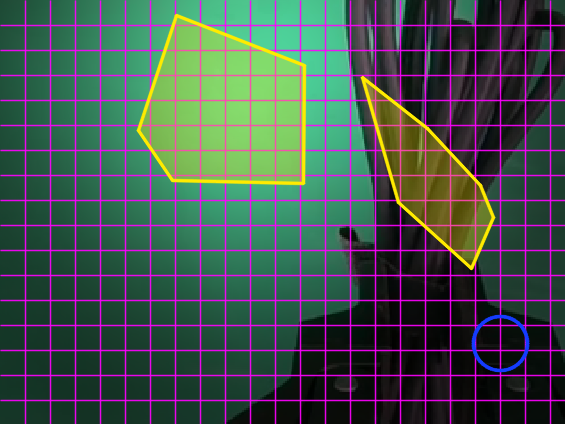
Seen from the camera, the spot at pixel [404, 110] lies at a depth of 14.8 centimetres.
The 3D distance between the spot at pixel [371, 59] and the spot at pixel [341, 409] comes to 7.1 centimetres.
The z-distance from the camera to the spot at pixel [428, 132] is 14.5 centimetres.
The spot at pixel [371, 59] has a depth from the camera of 14.8 centimetres.
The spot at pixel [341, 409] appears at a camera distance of 10.9 centimetres.
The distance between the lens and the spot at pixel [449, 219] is 14.8 centimetres.
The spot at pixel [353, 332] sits 13.3 centimetres from the camera.
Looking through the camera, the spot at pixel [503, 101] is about 14.7 centimetres away.
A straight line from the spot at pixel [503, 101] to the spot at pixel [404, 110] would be 2.0 centimetres long.
